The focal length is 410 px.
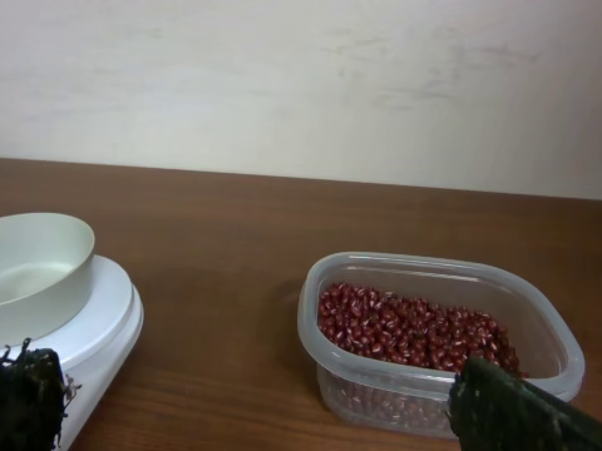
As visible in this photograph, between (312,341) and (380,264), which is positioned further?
(380,264)

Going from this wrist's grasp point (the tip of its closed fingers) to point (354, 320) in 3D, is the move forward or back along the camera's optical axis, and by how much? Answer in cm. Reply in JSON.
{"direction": "forward", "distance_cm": 18.4}

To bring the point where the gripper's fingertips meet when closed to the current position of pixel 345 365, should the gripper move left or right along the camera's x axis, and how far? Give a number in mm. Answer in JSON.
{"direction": "right", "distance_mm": 33}

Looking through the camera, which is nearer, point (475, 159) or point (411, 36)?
point (411, 36)

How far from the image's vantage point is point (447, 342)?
278mm

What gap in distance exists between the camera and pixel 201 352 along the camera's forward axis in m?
0.316

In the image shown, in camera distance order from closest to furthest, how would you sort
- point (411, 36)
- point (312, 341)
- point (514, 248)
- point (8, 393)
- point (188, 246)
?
point (8, 393) → point (312, 341) → point (188, 246) → point (514, 248) → point (411, 36)

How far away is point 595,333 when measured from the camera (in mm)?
368

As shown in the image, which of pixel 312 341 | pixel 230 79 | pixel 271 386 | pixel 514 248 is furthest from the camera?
pixel 230 79

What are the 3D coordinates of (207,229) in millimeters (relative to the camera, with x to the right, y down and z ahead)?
(-112, 5, 480)

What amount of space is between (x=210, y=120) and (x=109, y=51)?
6.72 inches

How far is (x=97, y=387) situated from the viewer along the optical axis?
0.845 feet

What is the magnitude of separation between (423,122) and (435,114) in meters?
0.018

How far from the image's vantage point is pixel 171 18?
0.532m

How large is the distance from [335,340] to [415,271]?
0.091 meters

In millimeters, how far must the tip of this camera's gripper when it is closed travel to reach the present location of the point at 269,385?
216

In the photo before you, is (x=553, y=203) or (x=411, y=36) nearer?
(x=411, y=36)

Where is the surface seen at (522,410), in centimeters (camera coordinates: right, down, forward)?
(3.9, 3.3, 7.5)

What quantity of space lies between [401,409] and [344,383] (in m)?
0.037

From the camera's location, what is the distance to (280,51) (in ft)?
1.786

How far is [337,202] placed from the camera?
0.563 metres

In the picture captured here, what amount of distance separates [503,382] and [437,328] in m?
0.217

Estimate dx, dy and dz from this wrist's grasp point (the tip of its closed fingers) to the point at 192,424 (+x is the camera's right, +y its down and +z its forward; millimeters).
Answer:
(-63, 97, 168)

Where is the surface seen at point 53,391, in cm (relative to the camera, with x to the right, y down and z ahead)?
(-5.4, 3.7, 8.4)

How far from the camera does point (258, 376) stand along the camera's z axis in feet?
0.985

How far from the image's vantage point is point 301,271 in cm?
42.1

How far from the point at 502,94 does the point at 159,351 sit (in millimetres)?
521
